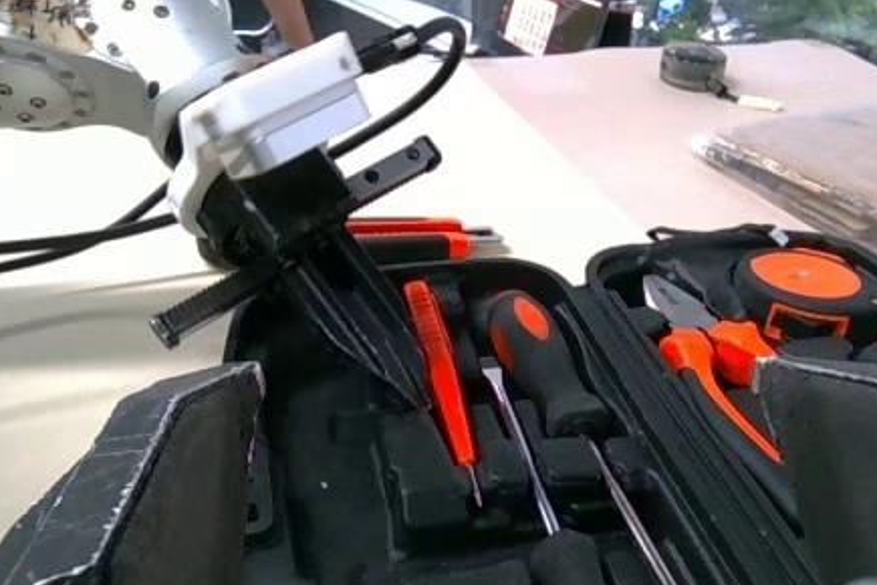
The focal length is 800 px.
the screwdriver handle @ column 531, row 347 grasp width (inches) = 1
